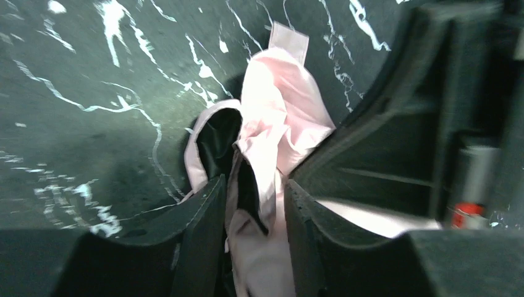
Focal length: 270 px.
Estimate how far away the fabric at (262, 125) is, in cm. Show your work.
Actual size: about 15.2 cm
Edge pixels: (231, 257), (286, 30)
Size in the image = sqrt((286 - 231)^2 + (257 - 30)^2) = 234 px
Distance = focal length * actual size / size in the image = 270 * 15.2 / 234 = 17.5 cm
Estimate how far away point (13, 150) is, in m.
0.132
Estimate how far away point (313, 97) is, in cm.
16.0
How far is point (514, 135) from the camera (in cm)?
9.5
